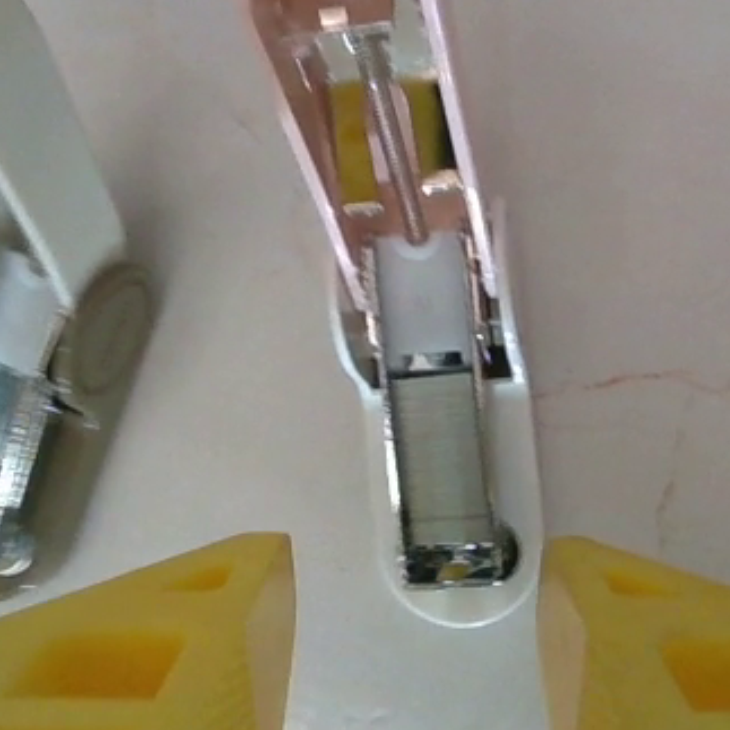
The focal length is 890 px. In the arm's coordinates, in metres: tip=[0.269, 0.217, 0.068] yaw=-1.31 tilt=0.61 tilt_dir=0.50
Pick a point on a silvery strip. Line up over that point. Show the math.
Silvery strip: pixel (437, 441)
Where the gripper would land: (460, 517)
Error right in the picture ≈ -0.003 m
Error up in the picture ≈ 0.011 m
Picture right, in the arm's axes = (cos(yaw), sin(yaw)) = (cos(-1.31), sin(-1.31)) = (0.258, -0.966)
Picture up, in the arm's axes = (-sin(yaw), cos(yaw)) = (0.966, 0.258)
Move = error right * picture right + error up * picture up = -0.003 * (0.258, -0.966) + 0.011 * (0.966, 0.258) = (0.010, 0.006) m
Target = tip + move = (0.269, 0.217) + (0.010, 0.006) = (0.279, 0.223) m
Length of the move = sqrt(0.010^2 + 0.006^2) = 0.012 m
Lined up already (within 0.02 m)? 0.012 < 0.02, so yes
